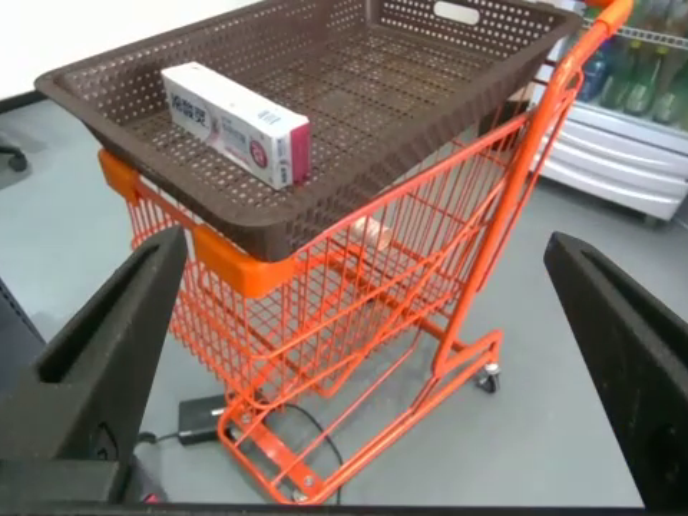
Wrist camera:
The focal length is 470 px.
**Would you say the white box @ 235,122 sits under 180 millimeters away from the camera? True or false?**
false

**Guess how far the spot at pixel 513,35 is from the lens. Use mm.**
593 millimeters

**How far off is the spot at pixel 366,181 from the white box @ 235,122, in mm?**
134 millimeters

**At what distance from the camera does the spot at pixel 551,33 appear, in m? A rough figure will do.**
0.51 meters

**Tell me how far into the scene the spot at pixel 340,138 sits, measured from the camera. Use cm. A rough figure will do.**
49 centimeters

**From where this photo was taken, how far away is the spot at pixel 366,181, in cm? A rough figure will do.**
36 centimeters

